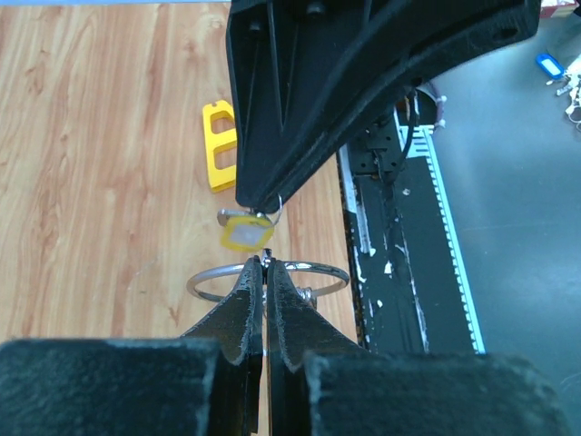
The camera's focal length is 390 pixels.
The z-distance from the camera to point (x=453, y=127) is 56.0 centimeters.
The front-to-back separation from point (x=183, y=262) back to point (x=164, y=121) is 8.0 centimeters.
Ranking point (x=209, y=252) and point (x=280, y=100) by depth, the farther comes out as point (x=209, y=252).
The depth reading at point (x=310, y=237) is 48.2 centimeters.
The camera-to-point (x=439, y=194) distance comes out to 51.5 centimeters.
